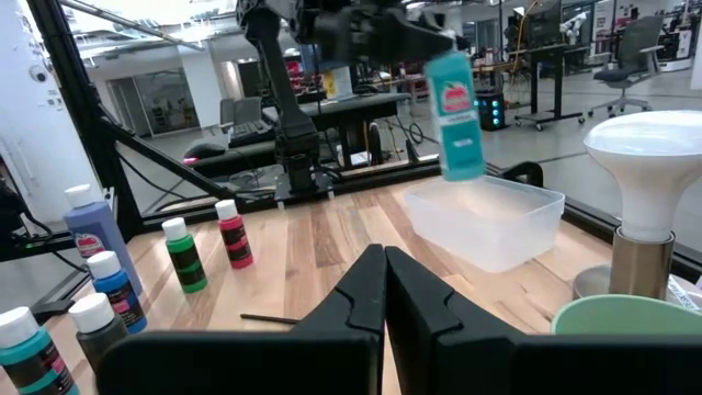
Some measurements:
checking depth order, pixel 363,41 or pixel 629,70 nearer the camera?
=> Pixel 363,41 and pixel 629,70 differ in depth, and the closer of them is pixel 363,41.
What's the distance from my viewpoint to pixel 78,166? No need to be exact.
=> Looking through the camera, pixel 78,166 is about 357cm away.
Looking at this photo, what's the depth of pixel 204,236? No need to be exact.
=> Pixel 204,236 has a depth from the camera of 67cm.
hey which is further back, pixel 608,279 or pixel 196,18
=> As for pixel 608,279 and pixel 196,18, the farther away is pixel 196,18.
